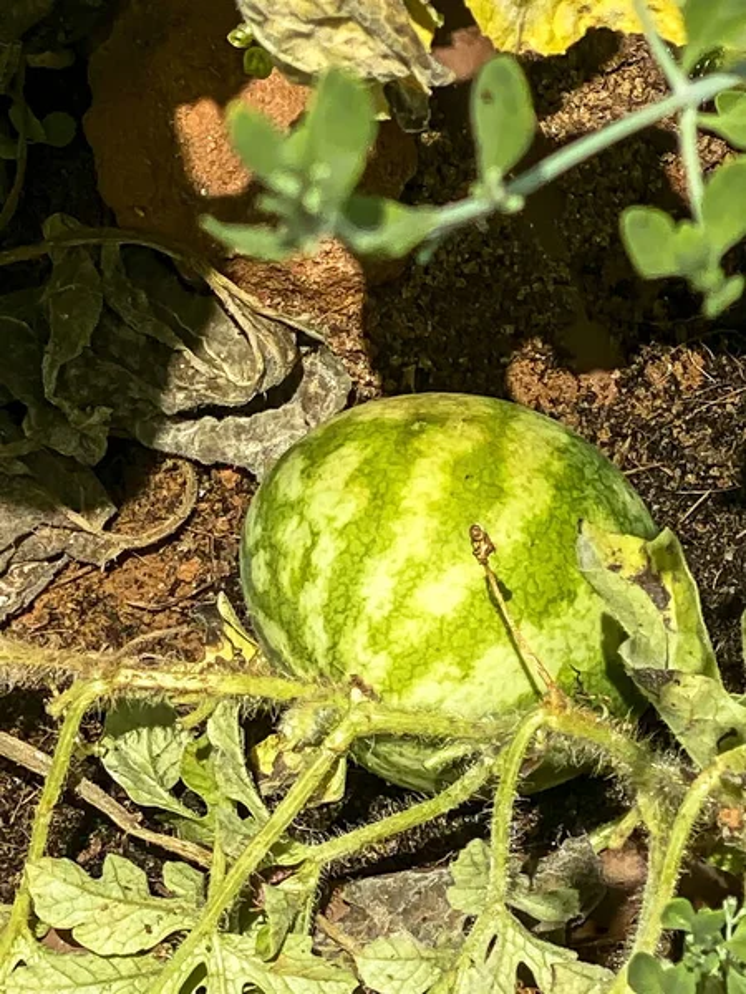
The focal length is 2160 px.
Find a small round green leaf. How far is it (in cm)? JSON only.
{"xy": [334, 139], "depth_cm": 61.8}
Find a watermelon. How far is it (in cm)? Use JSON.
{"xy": [420, 569], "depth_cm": 95.8}
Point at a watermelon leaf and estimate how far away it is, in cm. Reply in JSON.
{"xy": [111, 905], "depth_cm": 93.7}
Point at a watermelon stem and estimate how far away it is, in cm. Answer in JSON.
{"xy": [402, 817], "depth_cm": 93.2}
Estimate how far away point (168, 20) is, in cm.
108.3
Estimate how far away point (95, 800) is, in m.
1.12
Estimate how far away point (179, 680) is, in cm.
89.4
